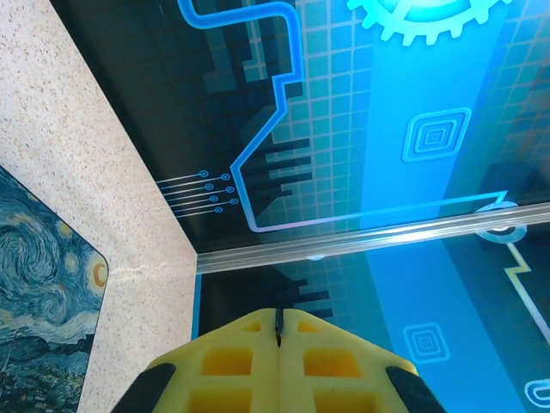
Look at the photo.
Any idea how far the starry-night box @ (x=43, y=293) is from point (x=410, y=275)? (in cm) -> 73.2 cm
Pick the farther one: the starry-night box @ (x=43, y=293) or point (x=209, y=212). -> point (x=209, y=212)
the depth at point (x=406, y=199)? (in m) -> 0.767 m
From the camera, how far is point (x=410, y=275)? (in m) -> 0.773 m
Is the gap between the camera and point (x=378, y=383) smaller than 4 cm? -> nope
